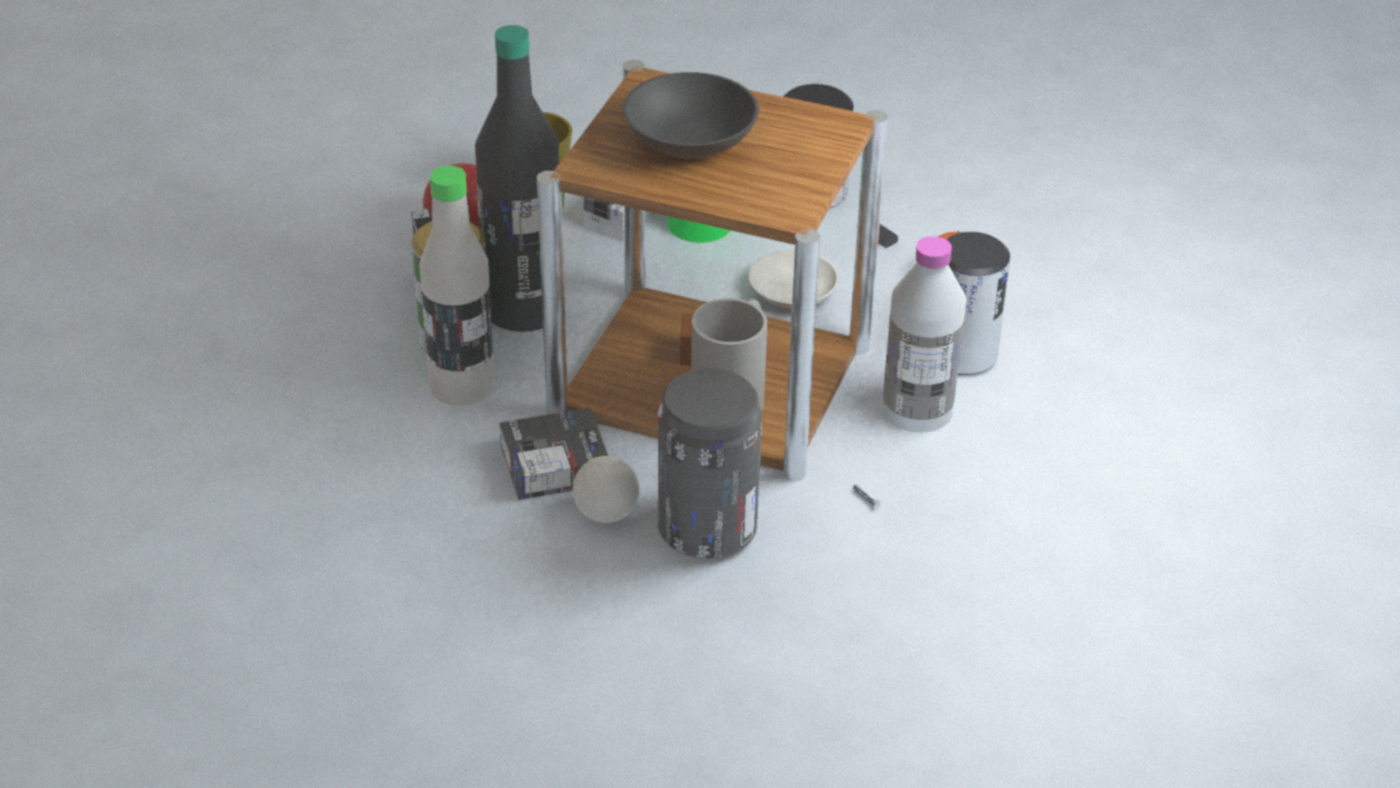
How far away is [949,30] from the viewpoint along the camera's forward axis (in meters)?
2.54

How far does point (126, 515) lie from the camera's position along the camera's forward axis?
190.3cm

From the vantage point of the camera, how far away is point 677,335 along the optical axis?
2085 mm

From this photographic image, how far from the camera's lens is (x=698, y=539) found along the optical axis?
1.85m

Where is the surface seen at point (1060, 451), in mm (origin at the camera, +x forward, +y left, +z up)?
(1984, -321, -51)

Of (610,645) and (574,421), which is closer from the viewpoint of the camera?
(610,645)

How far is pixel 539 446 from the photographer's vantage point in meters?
1.94

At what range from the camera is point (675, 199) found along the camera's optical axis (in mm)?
1829

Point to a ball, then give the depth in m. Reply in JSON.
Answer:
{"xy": [606, 489], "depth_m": 1.866}

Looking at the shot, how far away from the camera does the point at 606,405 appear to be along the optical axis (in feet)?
6.58

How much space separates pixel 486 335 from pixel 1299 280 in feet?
2.64

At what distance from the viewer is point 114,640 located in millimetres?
1790

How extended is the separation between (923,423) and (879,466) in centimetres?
6.3

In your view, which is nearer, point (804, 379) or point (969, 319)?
point (804, 379)

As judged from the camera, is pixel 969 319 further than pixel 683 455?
Yes

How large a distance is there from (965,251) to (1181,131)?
1.625 feet

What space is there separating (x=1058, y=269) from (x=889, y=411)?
11.70 inches

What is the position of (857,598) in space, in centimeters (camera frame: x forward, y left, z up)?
(183.9, -13.0, -16.9)
